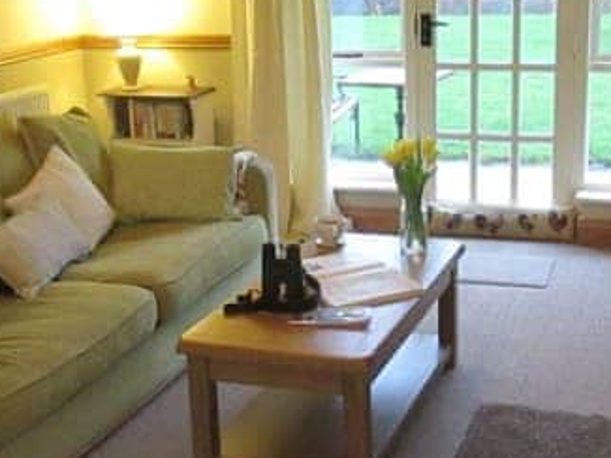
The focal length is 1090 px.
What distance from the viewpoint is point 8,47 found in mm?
5064

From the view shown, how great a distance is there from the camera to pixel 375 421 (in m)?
3.19

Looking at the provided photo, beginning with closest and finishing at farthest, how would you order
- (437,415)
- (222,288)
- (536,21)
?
(437,415) < (222,288) < (536,21)

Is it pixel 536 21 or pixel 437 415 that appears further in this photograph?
pixel 536 21

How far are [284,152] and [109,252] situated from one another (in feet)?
5.60

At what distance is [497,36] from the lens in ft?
17.1

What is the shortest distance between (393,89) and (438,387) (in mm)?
2260

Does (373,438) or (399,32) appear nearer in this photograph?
(373,438)

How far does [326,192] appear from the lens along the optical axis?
18.0 ft

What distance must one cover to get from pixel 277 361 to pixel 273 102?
8.71ft

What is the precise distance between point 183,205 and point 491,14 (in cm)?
194

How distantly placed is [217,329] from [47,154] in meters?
1.40

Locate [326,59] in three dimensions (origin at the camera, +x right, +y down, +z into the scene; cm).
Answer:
(10, -83, 530)

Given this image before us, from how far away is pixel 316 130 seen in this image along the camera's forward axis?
5.40m

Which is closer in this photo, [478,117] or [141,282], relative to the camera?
[141,282]

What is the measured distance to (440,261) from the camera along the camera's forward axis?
3544 millimetres

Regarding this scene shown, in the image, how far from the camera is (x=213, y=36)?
5.46 meters

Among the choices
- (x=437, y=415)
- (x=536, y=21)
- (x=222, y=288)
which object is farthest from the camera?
(x=536, y=21)

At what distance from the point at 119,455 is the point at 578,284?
87.3 inches

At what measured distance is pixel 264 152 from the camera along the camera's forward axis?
5.40 metres

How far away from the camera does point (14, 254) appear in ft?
11.5

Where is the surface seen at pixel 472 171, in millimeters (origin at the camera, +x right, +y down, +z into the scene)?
(843, -289, 5460)

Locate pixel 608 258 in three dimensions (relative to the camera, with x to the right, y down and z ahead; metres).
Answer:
(1.40, 0.14, 4.99)
